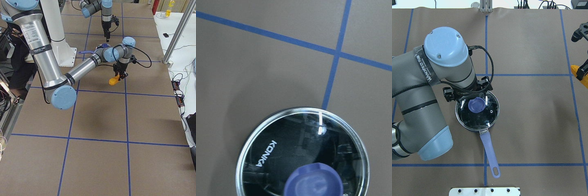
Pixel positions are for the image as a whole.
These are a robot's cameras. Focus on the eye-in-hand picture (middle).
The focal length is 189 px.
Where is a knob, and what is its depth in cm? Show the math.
Position in the image: (314, 181)
Edge pixels: (288, 179), (341, 179)
Size in pixels = 341 - 288 = 53 px
Actual size ≈ 5.7 cm
Distance from the camera = focal length × actual size / size in pixels = 189 × 5.7 / 53 = 20.3 cm
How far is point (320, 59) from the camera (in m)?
0.339
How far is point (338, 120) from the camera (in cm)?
25.7
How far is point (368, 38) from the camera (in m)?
0.348
